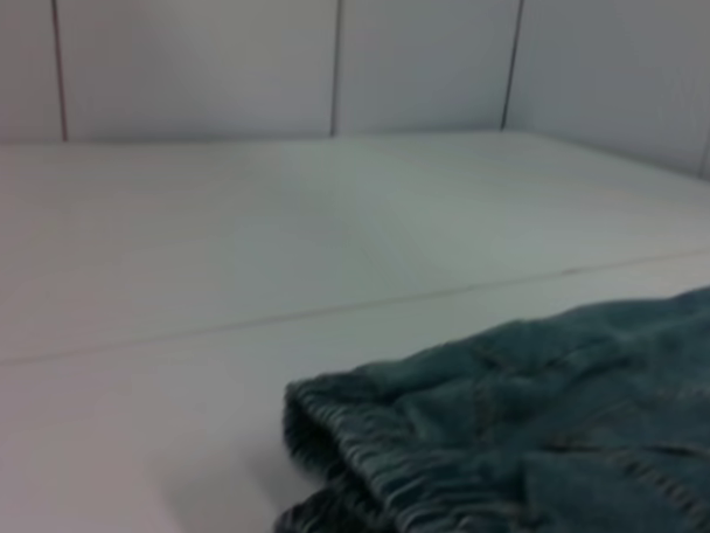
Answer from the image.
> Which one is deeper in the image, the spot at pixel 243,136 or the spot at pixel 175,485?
Looks like the spot at pixel 243,136.
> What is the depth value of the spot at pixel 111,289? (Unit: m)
Maybe 0.516 meters.
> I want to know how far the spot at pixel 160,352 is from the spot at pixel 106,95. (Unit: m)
Looks like 0.626 meters.
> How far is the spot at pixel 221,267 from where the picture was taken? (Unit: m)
0.574 meters.
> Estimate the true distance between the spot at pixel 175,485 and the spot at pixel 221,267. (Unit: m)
~0.274 meters
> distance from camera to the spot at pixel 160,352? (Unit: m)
I'd estimate 0.435 meters.
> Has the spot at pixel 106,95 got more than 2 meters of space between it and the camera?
no
